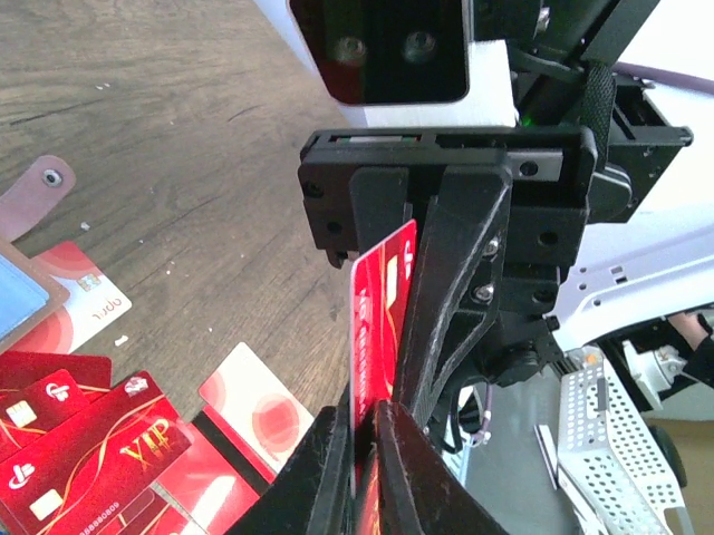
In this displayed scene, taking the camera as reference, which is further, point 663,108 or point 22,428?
point 663,108

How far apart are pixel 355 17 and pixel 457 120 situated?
0.059m

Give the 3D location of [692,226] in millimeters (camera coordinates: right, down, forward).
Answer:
(263, -35, 343)

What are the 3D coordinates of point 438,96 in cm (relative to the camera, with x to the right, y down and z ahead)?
(2.2, -5.0, 12.4)

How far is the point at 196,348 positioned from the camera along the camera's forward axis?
0.295 m

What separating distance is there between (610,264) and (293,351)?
278 millimetres

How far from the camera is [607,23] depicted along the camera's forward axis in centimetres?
17.8

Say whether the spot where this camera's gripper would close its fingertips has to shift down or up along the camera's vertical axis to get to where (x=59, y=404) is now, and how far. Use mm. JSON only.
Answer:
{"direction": "down", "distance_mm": 33}

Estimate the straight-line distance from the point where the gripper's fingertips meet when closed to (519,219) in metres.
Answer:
0.096

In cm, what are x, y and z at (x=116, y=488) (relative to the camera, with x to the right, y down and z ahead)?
(-12.6, 11.2, 22.2)

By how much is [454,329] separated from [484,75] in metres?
0.081

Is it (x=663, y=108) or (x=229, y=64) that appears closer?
(x=663, y=108)

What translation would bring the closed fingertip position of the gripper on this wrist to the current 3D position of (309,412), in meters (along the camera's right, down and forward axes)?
(-0.041, 0.076, 0.247)

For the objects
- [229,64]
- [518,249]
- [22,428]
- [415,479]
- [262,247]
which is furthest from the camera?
[229,64]

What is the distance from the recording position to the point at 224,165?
0.397 meters

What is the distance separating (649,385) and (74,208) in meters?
1.384

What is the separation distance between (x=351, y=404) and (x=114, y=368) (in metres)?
0.222

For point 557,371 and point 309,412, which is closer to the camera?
point 309,412

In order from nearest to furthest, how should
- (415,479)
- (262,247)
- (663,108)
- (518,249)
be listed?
(415,479)
(518,249)
(663,108)
(262,247)

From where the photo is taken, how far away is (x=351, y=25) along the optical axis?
10.7cm

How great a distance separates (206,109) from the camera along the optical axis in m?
0.414

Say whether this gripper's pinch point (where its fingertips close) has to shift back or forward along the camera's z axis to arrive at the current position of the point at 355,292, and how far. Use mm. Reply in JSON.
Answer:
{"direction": "back", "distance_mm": 18}

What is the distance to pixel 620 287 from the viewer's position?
35.7 cm

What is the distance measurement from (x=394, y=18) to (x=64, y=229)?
0.250 metres

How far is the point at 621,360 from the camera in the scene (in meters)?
1.231

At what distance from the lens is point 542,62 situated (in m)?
0.185

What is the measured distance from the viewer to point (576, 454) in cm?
61.6
